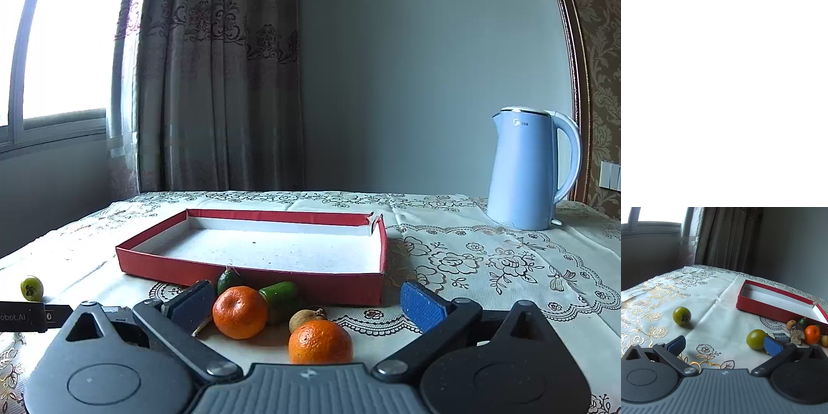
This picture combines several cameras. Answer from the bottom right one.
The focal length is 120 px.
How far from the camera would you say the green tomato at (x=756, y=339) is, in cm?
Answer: Approx. 17.1 cm
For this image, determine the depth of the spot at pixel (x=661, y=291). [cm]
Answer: Approx. 30.2 cm
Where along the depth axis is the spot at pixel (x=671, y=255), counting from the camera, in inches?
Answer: Approx. 28.3 in
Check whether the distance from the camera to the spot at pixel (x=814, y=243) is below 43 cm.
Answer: No
